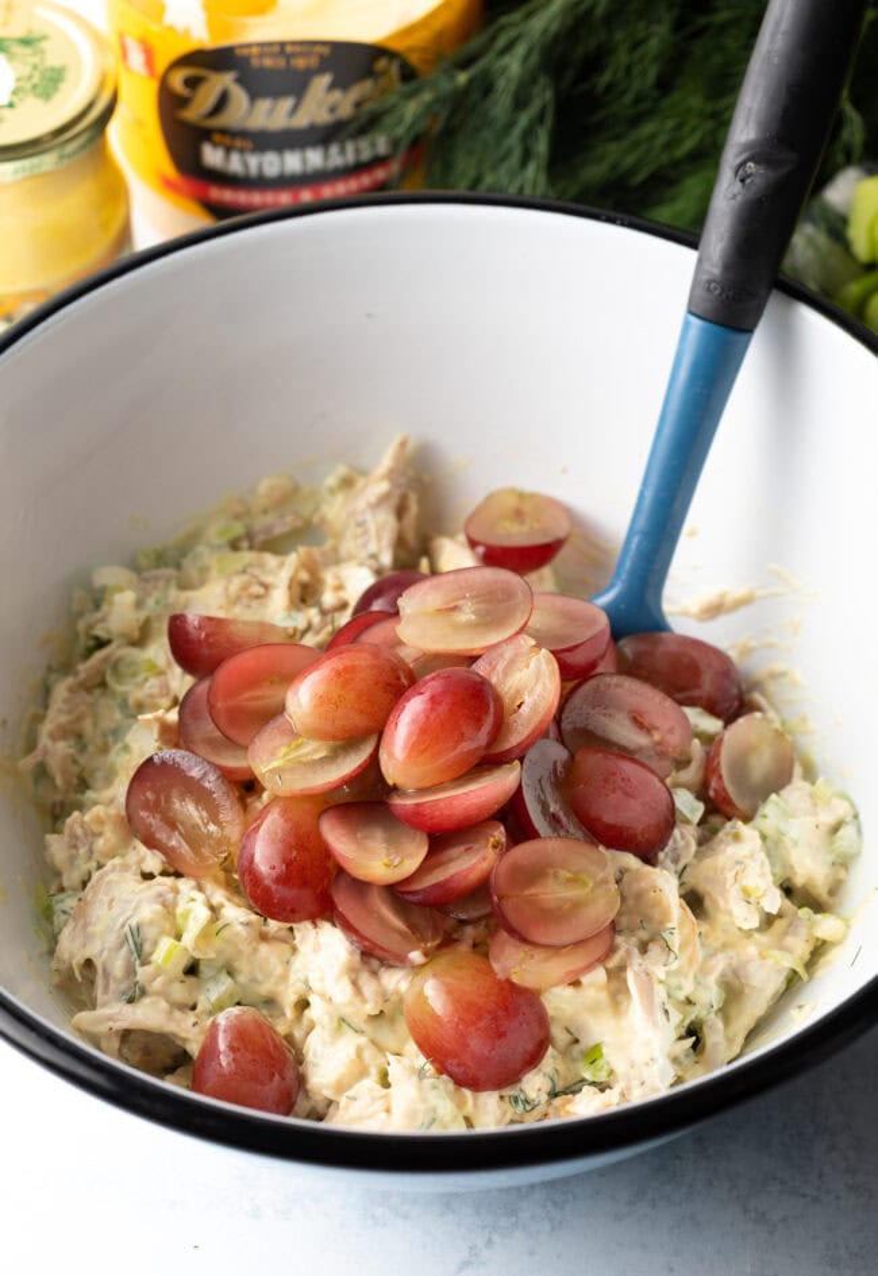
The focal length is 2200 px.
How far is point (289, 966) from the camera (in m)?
0.40
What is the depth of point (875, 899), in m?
0.40
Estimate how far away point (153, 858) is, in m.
0.42
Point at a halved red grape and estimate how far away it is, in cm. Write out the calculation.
Pixel: (474, 1022)
Endpoints: (414, 975), (534, 1067)
Size in the image = √((534 - 414)² + (1067 - 975)²) = 151 px
Physical size ≈ 2.6 cm
Distance = focal length × physical size / size in the image = 2200 × 2.6 / 151 = 37.9 cm
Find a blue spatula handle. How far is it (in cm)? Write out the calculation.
Pixel: (672, 471)
Endpoints: (620, 636), (717, 326)
Size in the image = √((717 - 620)² + (636 - 326)²) = 325 px
Physical size ≈ 6.6 cm
Distance = focal length × physical size / size in the image = 2200 × 6.6 / 325 = 44.7 cm
